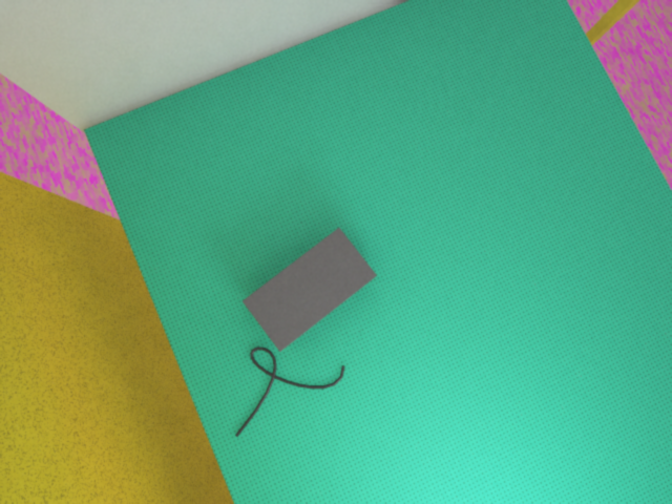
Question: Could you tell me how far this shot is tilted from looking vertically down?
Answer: 7°

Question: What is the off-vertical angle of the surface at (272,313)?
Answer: 90°

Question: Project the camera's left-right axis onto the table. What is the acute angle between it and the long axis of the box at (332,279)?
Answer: 38°

